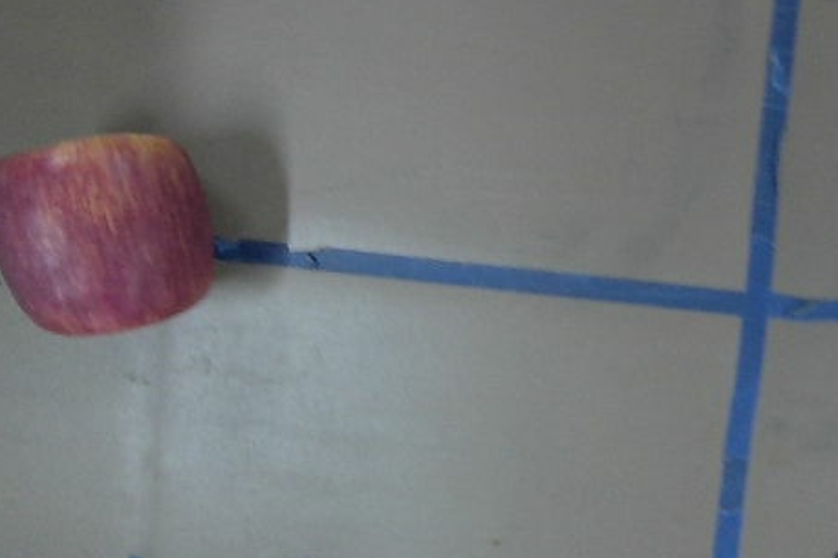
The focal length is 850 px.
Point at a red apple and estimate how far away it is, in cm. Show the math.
Location: (96, 220)
Edges: (77, 139), (124, 329)
Apparent size = √((124 - 77)² + (329 - 139)²) = 196 px
Real size ≈ 6.7 cm
Depth = focal length · real size / apparent size = 850 · 6.7 / 196 = 29.1 cm
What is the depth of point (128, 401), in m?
0.36
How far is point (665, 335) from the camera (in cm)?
33.9
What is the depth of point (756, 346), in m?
0.34
